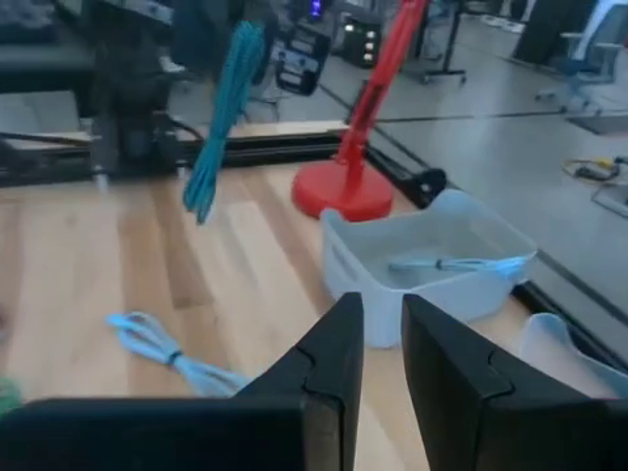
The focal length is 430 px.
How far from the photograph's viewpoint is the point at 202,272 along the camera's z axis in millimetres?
472

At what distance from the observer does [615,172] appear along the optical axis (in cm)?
322.7

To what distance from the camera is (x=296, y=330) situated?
1.351 ft

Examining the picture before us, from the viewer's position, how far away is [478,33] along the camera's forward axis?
5.54 m

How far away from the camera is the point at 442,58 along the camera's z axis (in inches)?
202.13

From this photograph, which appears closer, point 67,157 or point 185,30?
point 185,30

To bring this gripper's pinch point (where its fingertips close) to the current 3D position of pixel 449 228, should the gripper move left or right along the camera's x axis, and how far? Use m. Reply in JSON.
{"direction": "right", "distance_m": 0.151}

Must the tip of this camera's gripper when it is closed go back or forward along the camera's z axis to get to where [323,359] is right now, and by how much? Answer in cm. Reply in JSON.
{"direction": "back", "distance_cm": 3.8}

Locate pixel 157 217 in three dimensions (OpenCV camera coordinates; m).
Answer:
(-0.197, -0.022, 0.554)

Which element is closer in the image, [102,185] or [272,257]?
[272,257]

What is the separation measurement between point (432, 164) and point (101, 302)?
2.99 metres

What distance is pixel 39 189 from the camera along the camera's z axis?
0.59 m

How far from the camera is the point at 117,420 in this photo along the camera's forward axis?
0.121 ft

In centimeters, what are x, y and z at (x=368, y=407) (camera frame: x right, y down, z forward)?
(4.5, 14.1, 34.6)

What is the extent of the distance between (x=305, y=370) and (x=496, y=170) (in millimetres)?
3413

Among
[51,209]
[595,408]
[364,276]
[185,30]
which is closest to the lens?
[595,408]

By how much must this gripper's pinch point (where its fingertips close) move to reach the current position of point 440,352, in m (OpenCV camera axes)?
(0.005, 0.002, -0.034)

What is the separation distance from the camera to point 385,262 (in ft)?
1.66

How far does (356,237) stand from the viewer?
1.567 feet

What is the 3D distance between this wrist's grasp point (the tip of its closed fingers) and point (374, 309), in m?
0.28

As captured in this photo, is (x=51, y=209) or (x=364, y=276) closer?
(x=364, y=276)

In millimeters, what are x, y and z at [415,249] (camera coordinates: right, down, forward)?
(127, 17, 526)

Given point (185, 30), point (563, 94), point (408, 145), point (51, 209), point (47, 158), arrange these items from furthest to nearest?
point (563, 94)
point (408, 145)
point (47, 158)
point (51, 209)
point (185, 30)

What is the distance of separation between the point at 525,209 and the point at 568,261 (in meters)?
0.55

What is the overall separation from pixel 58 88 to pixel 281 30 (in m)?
0.73

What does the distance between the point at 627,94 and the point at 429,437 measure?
600.4 cm

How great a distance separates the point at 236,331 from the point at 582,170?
363.2 centimetres
